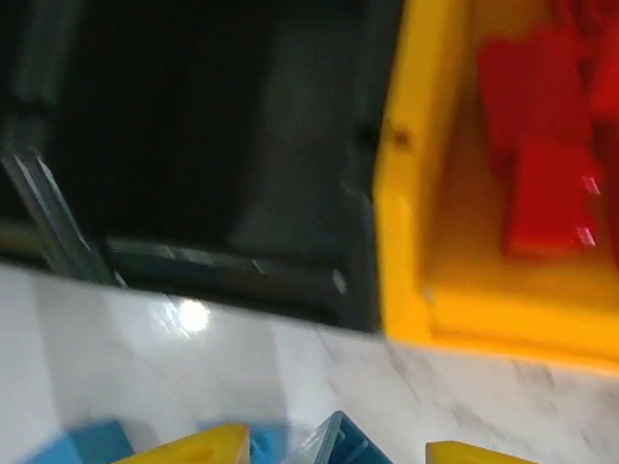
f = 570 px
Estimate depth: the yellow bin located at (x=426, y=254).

About 178 mm.

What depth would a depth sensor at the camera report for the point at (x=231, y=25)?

About 264 mm.

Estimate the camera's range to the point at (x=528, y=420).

About 202 mm.

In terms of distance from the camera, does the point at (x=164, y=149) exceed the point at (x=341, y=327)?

Yes.

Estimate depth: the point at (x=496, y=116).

About 188 mm.

